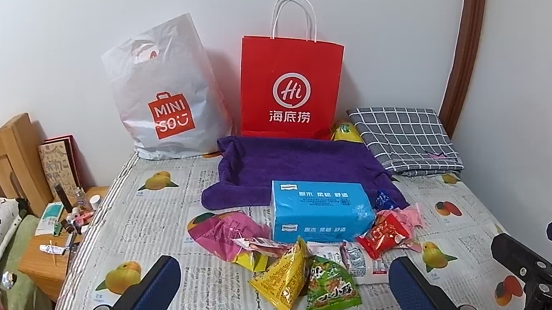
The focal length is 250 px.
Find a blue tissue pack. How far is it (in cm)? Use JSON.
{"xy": [315, 212], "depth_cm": 35.8}
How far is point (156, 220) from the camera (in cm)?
38.8
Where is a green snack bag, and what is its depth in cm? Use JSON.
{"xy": [329, 287], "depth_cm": 27.5}
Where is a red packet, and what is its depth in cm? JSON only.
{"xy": [382, 234], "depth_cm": 34.4}
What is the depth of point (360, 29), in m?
0.558
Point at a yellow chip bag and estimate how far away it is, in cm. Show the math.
Location: (283, 276)
Opposite edges: (264, 299), (310, 256)
Apparent size = √((310 − 264)² + (299 − 256)²) = 63 px
Physical size ≈ 7.8 cm
Depth = focal length × physical size ÷ apparent size = 250 × 7.8 ÷ 63 = 31.0 cm
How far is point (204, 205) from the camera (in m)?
0.415
